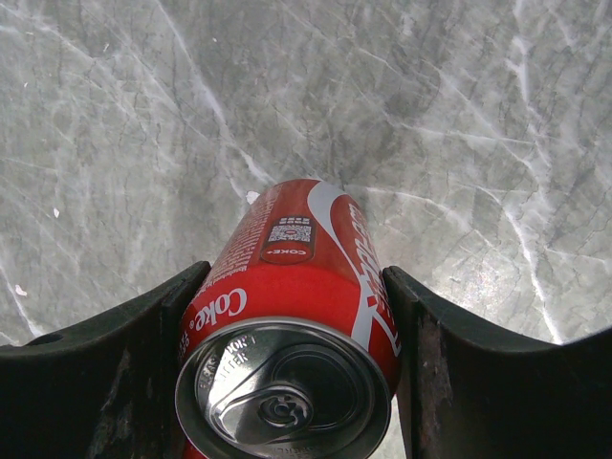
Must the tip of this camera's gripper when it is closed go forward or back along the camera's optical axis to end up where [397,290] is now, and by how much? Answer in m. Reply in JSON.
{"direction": "back", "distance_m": 0.023}

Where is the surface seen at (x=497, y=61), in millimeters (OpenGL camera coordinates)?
(79, 71, -160)

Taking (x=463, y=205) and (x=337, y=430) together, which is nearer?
(x=337, y=430)

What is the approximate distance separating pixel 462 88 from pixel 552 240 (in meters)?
0.085

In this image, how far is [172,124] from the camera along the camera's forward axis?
7.86 inches

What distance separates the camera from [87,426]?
0.070 metres

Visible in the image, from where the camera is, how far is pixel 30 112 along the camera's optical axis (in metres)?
0.215

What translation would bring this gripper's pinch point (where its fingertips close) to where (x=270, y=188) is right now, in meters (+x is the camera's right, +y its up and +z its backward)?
(-0.018, 0.036, -0.038)

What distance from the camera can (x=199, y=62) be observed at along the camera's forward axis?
18.6 centimetres

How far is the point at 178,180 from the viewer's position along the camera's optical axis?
0.687 ft

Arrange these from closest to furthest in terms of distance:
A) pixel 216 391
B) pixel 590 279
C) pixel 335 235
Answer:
pixel 216 391, pixel 335 235, pixel 590 279

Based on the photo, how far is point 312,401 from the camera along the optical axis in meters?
0.101

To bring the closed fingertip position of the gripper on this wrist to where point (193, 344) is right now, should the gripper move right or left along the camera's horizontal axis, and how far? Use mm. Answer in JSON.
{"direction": "left", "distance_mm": 30}

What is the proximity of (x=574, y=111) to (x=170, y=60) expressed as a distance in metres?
0.190

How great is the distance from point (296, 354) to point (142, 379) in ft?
0.126

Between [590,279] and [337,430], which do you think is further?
[590,279]

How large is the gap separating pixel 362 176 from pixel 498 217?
0.068 metres

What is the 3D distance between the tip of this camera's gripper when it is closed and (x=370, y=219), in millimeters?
59

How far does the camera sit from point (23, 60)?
8.07 inches

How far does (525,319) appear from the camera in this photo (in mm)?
195

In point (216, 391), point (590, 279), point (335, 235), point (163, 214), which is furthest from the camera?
point (163, 214)

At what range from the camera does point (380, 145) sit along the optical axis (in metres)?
0.181

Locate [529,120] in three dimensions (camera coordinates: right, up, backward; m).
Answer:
(0.096, 0.047, -0.165)

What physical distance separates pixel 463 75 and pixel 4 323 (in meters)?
0.347

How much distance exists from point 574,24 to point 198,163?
182 millimetres

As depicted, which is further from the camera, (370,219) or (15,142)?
(15,142)

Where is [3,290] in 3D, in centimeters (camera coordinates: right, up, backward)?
(-22.2, -4.5, -26.6)
